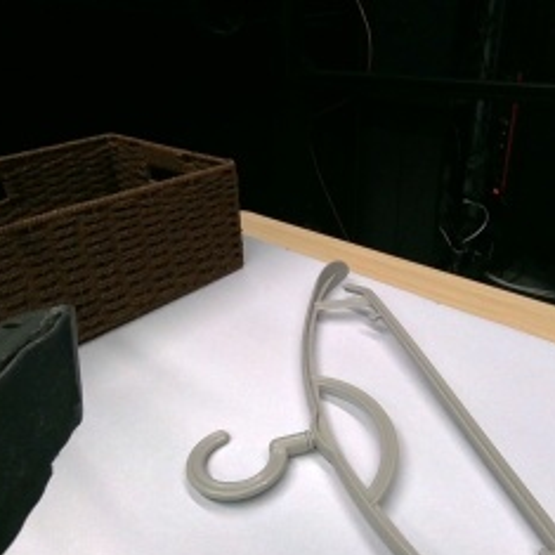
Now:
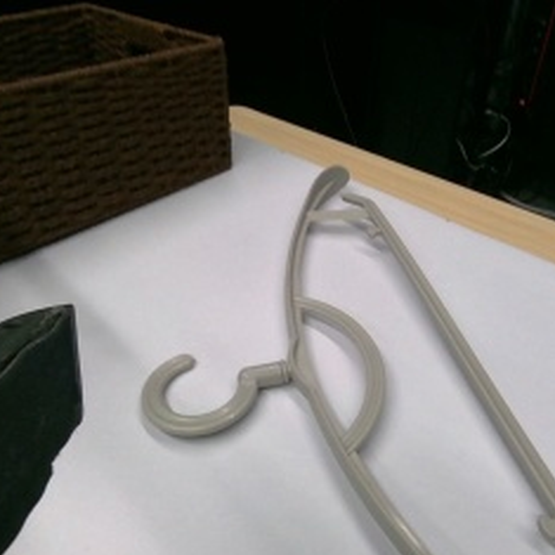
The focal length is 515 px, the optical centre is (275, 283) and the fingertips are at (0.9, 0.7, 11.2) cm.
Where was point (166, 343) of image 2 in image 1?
[203, 422]
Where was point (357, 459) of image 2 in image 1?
[380, 510]
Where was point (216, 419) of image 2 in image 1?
[253, 484]
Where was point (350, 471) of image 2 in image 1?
[375, 520]
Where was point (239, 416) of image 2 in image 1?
[273, 481]
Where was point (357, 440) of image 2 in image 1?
[377, 495]
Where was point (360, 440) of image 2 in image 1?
[380, 495]
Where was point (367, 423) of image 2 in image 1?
[384, 481]
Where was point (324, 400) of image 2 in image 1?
[346, 462]
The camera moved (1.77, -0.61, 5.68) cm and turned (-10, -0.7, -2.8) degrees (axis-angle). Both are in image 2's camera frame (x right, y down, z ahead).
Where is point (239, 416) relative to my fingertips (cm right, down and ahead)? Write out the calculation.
Same point in image 1: (273, 481)
Lens distortion: small
Without the rotation = (273, 481) rotated by (10, 0.7, 2.8) degrees = (272, 383)
Disparity in x = 272 - 239 = 33 px
Pixels from centre = 272 - 275 = -3 px
Depth = (focal length * move right - pixels from centre * move ahead) / disparity = (515 * 1.77 - (-3) * 5.68) / 33 = (911.55 - (-17.04)) / 33 = 928.59 / 33 = 28.1 cm
Right of the camera = (x - centre x) * depth / focal length = (239 - 275) * 28.1 / 515 = -2.0 cm
Down from the camera = (y - centre y) * depth / focal length = (416 - 283) * 28.1 / 515 = 7.3 cm
From the fingertips = (right, down, depth) - fingertips = (-2.0, 7.3, 28.1) - (0.9, 0.7, 11.2) = (-2.9, 6.6, 16.9) cm
If I closed now, would that point be between the fingertips? no
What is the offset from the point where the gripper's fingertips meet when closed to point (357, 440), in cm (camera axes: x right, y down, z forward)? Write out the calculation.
Same point in image 1: (377, 495)
Lens distortion: small
Without the rotation = (377, 495) rotated by (10, 0.7, 2.8) degrees = (370, 401)
Disparity in y = 401 - 440 = -39 px
Pixels from centre = 401 - 283 = 118 px
Depth = (focal length * move down - pixels from centre * move ahead) / disparity = (515 * (-0.61) - 118 * 5.68) / (-39) = (-314.15 - 670.24) / (-39) = -984.39 / (-39) = 25.2 cm
Right of the camera = (x - centre x) * depth / focal length = (357 - 275) * 25.2 / 515 = 4.0 cm
Down from the camera = (y - centre y) * depth / focal length = (440 - 283) * 25.2 / 515 = 7.7 cm
From the fingertips = (right, down, depth) - fingertips = (4.0, 7.7, 25.2) - (0.9, 0.7, 11.2) = (3.1, 7.0, 14.0) cm
If I closed now, would that point be between the fingertips? no
